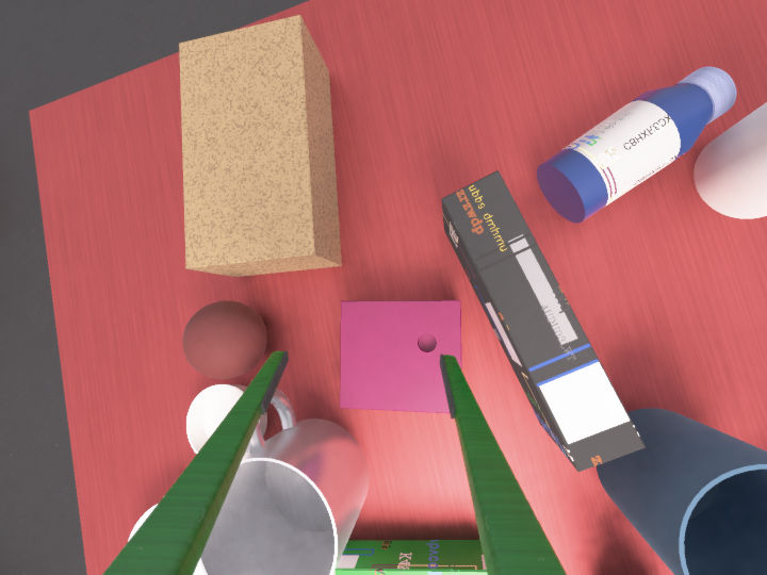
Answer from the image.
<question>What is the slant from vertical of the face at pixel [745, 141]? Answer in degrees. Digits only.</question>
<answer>1</answer>
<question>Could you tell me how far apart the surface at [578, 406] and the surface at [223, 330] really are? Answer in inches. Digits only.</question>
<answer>8.0</answer>
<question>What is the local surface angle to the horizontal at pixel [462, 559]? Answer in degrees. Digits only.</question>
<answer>90</answer>
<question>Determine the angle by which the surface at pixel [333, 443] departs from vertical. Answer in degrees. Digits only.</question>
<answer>1</answer>
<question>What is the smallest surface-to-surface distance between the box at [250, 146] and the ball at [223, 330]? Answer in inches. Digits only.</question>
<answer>0.8</answer>
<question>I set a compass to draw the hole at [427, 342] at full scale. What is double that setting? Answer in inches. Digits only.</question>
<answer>0.5</answer>
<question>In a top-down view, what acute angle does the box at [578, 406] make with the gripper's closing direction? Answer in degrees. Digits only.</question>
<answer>64</answer>
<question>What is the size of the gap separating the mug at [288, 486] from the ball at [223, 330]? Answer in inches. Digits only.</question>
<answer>0.7</answer>
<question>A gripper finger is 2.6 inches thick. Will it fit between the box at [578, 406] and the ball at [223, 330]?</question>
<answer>yes</answer>
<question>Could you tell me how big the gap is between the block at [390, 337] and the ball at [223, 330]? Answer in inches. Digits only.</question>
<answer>2.2</answer>
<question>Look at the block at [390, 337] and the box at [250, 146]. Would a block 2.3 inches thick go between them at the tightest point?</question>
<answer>no</answer>
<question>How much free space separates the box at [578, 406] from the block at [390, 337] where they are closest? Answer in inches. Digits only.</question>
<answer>0.5</answer>
